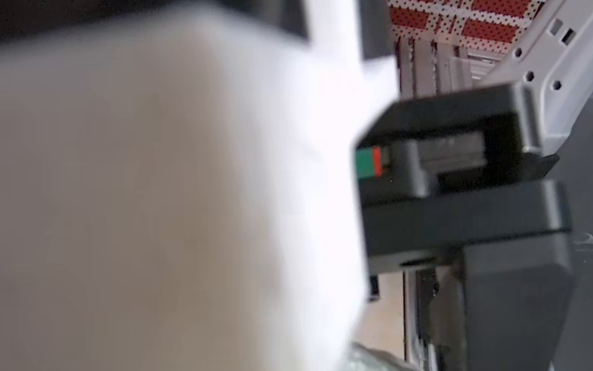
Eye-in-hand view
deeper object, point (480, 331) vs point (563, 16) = point (563, 16)
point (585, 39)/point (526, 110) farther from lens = point (585, 39)
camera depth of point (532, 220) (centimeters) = 9.0
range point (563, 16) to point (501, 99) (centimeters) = 29.5
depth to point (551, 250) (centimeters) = 8.9
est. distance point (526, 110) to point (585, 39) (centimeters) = 29.2
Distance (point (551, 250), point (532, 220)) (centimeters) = 0.6
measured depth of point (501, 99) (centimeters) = 9.9
